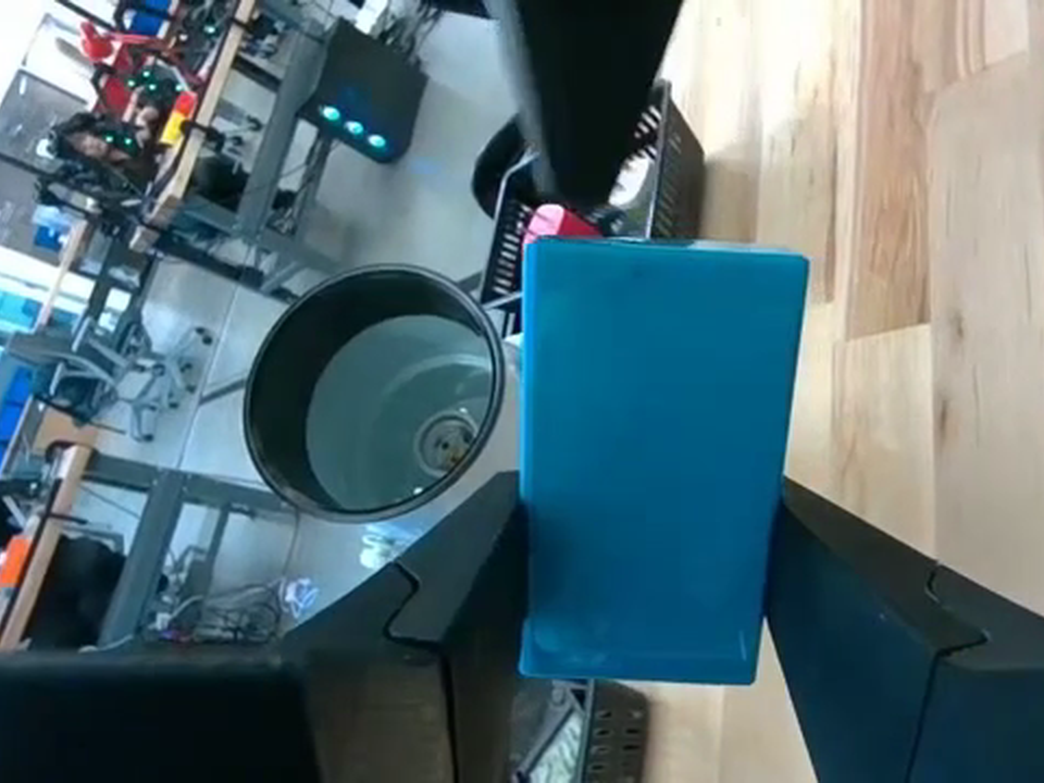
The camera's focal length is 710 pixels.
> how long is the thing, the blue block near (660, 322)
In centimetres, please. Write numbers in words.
Six centimetres
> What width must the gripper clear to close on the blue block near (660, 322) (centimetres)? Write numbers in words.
Three centimetres
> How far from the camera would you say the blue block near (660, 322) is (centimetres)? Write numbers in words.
Eight centimetres
